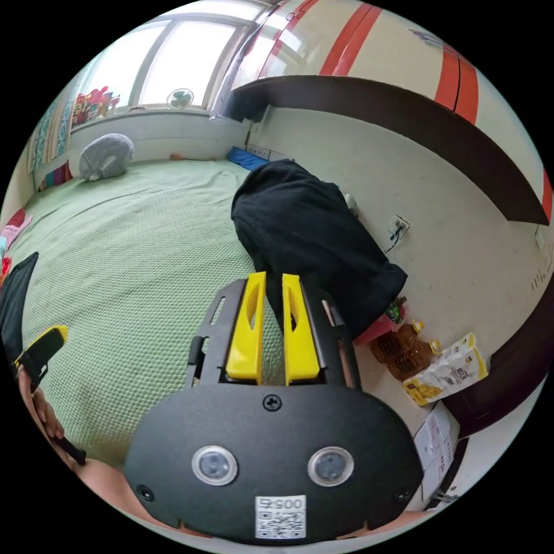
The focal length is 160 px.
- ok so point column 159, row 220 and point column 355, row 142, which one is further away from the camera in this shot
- point column 355, row 142
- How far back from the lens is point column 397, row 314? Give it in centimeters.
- 68.5 centimetres
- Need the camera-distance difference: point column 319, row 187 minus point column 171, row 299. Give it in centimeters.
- 5.8 centimetres
